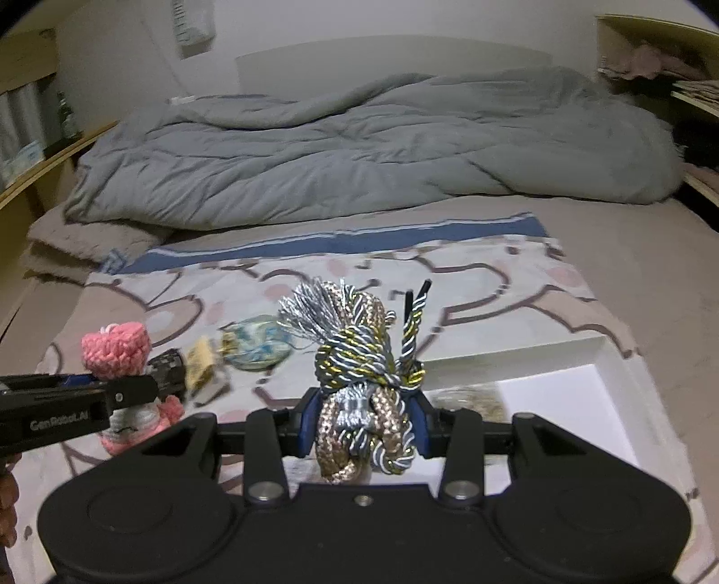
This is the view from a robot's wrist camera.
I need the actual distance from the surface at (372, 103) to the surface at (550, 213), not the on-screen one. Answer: 24.5 inches
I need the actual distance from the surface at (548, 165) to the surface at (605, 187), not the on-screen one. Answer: 7.2 inches
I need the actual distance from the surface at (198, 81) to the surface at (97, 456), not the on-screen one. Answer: 49.0 inches
